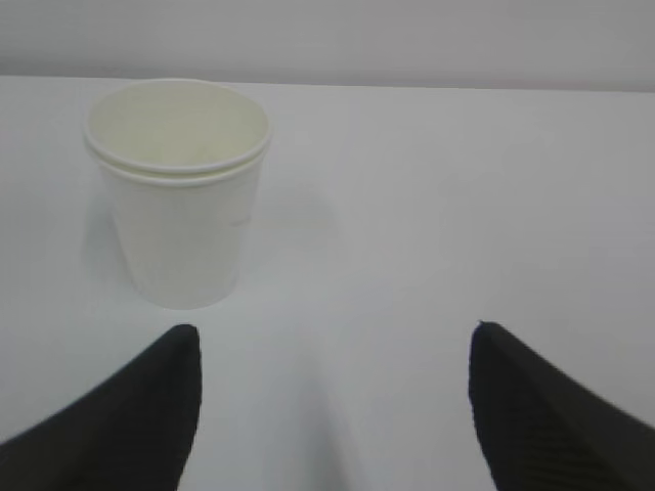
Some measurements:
distance camera pixel column 19, row 119 Answer: Around 13.6 inches.
For this image, determine the depth of the paper cup seen at column 176, row 189. Answer: The camera is 7.3 inches from the paper cup seen at column 176, row 189.
Is distance camera to pixel column 643, row 255 smaller than 30 inches? Answer: yes
If you stretched a string from pixel column 64, row 335 straight to pixel column 643, row 255, how long would it be? Answer: Roughly 13.3 inches.
How far is pixel column 581, row 230 from me, looking through this camera? Answer: About 13.4 inches.
what depth is pixel column 603, row 20 at Answer: It's 20.2 inches away.
Give the depth of pixel column 4, row 235 relative to the camera. Answer: Close to 10.3 inches.
